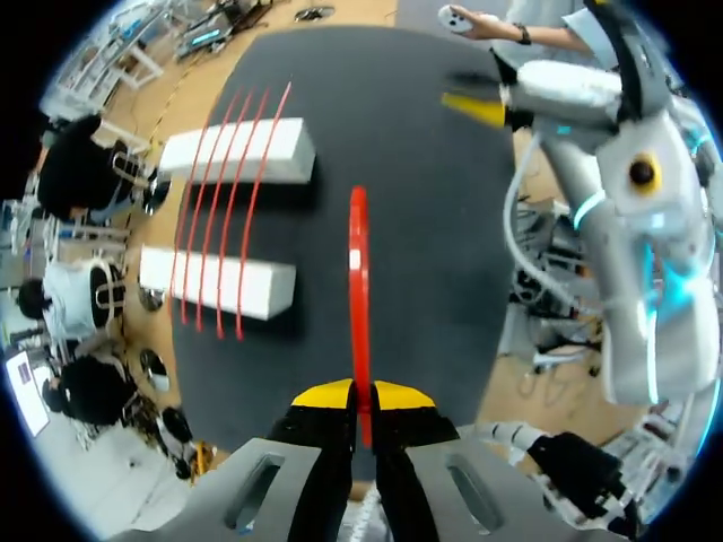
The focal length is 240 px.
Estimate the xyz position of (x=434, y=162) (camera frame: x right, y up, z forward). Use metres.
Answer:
(0.123, 0.215, 0.390)

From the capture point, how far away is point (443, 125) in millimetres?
387

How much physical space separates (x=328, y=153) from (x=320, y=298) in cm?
26.1

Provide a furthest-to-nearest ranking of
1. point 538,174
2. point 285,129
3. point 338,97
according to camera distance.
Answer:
point 538,174, point 338,97, point 285,129

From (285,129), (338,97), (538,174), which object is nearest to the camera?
(285,129)

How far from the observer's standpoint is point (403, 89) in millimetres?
381

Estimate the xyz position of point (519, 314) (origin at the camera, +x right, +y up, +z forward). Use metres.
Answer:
(0.766, -0.179, 1.026)

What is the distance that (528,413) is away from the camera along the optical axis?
1.25m

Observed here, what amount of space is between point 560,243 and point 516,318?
44.3 centimetres

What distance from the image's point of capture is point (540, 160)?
114.5 centimetres

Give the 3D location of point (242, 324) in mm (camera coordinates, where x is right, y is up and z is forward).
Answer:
(-232, -85, 398)

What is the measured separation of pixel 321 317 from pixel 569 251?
1193 millimetres

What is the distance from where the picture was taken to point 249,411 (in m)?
0.41

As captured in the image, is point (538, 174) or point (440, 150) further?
point (538, 174)

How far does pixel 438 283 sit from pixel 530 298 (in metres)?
0.93

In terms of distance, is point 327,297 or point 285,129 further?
point 327,297

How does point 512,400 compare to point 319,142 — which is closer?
point 319,142

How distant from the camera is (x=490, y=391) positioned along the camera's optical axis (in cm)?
122.1

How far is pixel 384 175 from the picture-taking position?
39.0 centimetres

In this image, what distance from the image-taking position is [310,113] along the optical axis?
38.1 centimetres

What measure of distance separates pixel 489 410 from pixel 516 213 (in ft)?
4.51

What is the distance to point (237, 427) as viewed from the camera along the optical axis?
16.05 inches

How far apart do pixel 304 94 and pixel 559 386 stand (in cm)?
218.2
